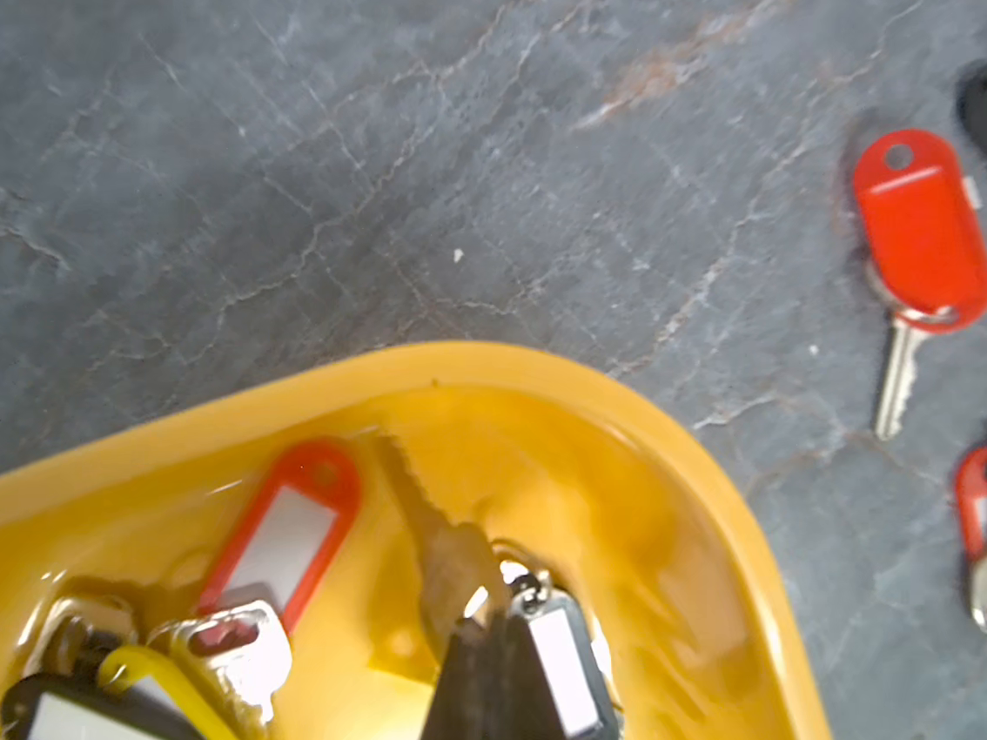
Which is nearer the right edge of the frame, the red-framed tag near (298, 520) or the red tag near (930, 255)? the red tag
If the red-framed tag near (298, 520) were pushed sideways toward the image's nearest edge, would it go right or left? left
